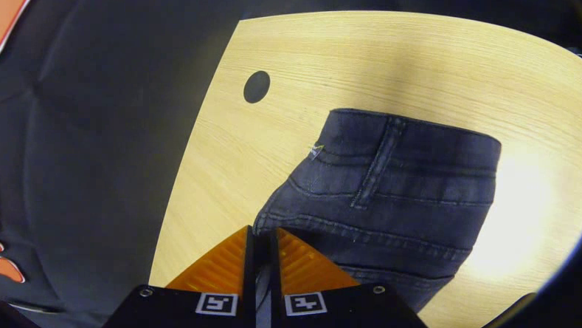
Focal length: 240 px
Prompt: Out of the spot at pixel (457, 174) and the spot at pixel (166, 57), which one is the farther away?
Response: the spot at pixel (166, 57)

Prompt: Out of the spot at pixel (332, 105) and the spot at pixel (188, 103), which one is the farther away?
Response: the spot at pixel (188, 103)

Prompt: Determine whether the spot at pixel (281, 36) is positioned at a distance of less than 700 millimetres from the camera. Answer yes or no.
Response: yes

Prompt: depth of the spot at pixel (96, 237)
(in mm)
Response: approx. 360 millimetres

